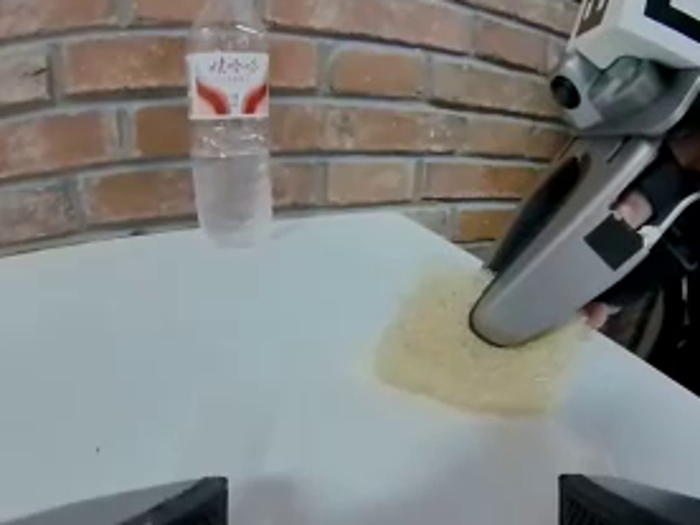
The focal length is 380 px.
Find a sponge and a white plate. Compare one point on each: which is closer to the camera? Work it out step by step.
Sponge: at (432, 351), depth ≈ 16.9 cm
White plate: at (391, 523), depth ≈ 11.4 cm
Comparison: 11.4 < 16.9
Answer: white plate
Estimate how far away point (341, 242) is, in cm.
33.9
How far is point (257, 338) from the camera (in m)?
0.202
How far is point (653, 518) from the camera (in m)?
0.052
